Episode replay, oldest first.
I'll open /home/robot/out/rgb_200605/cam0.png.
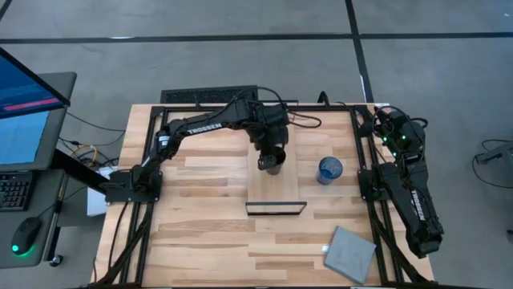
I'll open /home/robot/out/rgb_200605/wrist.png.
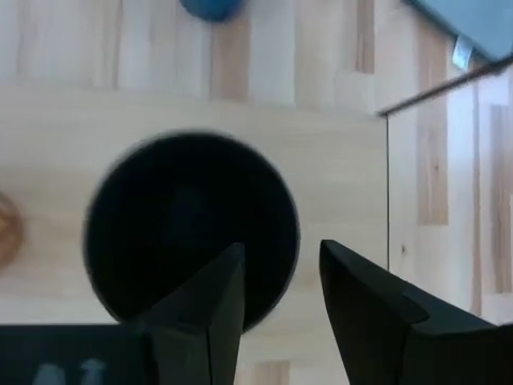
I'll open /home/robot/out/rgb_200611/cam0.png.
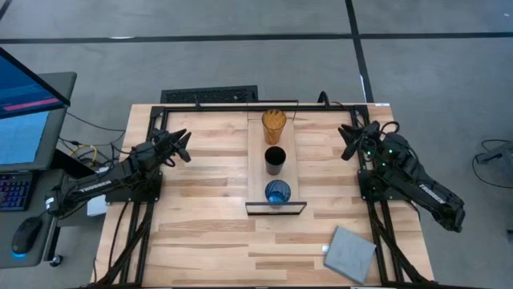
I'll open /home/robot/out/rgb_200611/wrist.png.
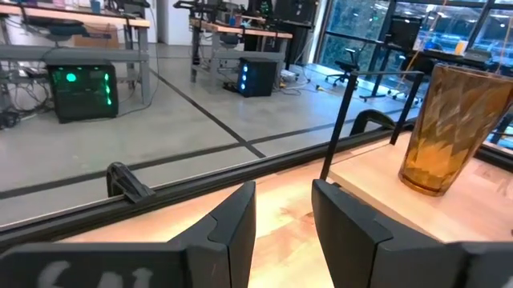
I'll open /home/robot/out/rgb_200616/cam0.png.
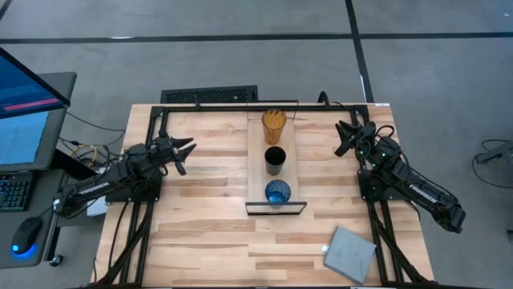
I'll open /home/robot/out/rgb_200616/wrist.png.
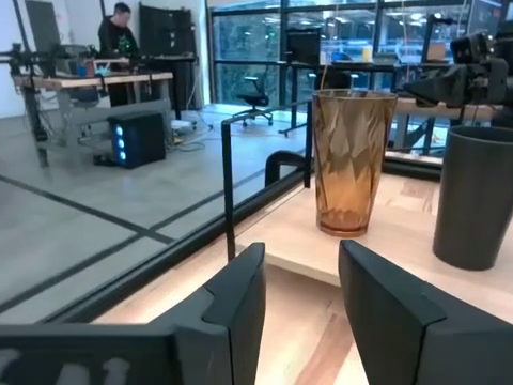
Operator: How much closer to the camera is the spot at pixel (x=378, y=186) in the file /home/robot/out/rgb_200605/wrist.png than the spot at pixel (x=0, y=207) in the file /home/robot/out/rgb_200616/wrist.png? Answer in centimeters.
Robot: 225.2 centimeters
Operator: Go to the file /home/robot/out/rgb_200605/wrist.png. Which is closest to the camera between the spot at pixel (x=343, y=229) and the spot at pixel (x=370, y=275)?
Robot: The spot at pixel (x=370, y=275)
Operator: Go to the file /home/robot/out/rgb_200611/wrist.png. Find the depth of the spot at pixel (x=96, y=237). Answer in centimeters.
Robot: About 26.0 centimeters
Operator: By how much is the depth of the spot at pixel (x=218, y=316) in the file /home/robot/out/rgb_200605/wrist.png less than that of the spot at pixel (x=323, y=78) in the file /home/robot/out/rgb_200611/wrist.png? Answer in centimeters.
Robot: 518.8 centimeters
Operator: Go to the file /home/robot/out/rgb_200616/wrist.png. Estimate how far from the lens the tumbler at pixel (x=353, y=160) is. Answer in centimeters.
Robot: About 35.2 centimeters
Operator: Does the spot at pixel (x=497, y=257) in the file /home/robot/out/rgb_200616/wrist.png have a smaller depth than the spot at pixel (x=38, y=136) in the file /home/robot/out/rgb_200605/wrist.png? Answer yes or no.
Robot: No
